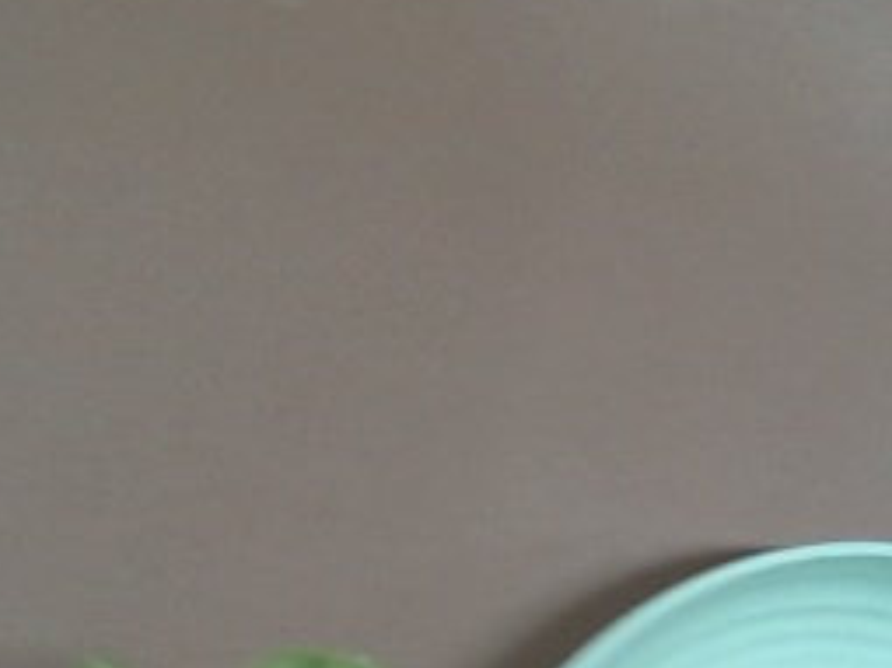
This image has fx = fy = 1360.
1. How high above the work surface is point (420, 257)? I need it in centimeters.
0.0 cm
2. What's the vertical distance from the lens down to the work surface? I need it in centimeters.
29.8 cm
